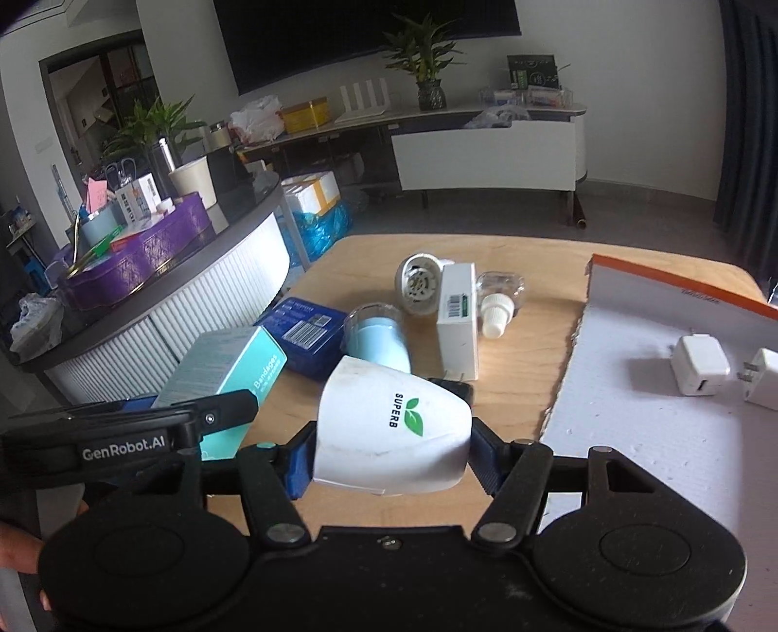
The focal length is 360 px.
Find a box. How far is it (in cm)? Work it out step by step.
Pixel: (457, 308)
Opposite edges: (437, 322), (476, 322)
Span in pixels = 476 − 437 = 39 px
True span ≈ 2.6 cm
Distance from the camera = focal length × true span ÷ span in pixels = 360 × 2.6 ÷ 39 = 24.0 cm
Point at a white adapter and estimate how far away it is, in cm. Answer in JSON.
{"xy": [698, 360], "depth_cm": 18.7}
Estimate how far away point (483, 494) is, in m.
0.197
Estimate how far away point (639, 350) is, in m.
0.243
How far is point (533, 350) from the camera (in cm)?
27.4
